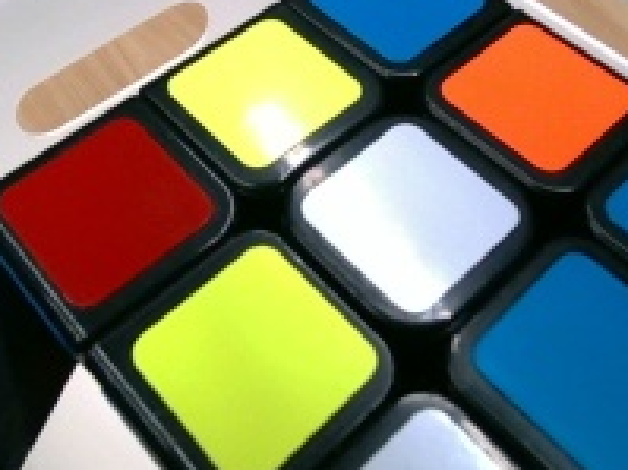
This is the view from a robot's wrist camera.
[request] Less than 2 inches between the lens and the spot at pixel (269, 313)?
[reply] No.
[request] Less than 3.9 inches between the lens and the puzzle cube at (402, 260)?
[reply] Yes.
[request] Less than 1 inch between the lens and the spot at pixel (433, 156)?
[reply] No.
[request] Less than 6 inches between the lens and the spot at pixel (452, 181)?
[reply] Yes.
